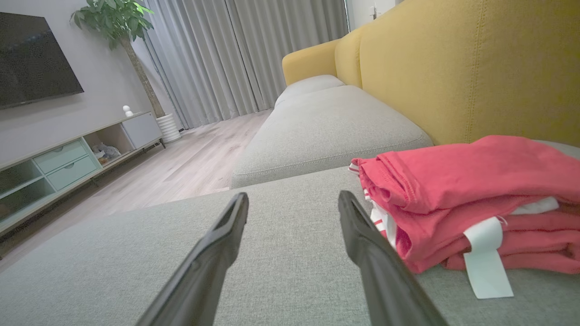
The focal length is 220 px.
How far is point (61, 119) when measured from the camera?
6.632 feet

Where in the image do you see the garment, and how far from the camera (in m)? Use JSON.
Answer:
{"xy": [471, 199], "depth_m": 0.168}

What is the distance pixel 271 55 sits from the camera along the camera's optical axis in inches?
128.31

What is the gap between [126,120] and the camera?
235.3 centimetres

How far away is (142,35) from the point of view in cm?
257.1

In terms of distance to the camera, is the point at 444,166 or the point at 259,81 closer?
the point at 444,166

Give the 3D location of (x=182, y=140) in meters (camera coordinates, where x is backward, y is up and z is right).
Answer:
(-3.115, 0.572, -1.506)

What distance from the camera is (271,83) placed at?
344.2 cm

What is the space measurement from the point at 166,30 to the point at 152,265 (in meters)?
4.07

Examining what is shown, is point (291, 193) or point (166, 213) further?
point (166, 213)

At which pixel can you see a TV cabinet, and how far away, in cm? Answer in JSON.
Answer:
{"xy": [68, 159], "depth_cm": 174.5}

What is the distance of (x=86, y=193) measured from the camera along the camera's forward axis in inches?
79.06

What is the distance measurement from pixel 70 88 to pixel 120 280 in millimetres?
2799

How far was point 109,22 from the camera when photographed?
235.3 centimetres

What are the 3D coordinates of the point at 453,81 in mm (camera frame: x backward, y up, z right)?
(-471, 216, 354)

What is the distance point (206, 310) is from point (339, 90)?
4.377ft

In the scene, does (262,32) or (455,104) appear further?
(262,32)

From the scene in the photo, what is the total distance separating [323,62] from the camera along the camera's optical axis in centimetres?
246.1

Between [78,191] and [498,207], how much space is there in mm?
2973
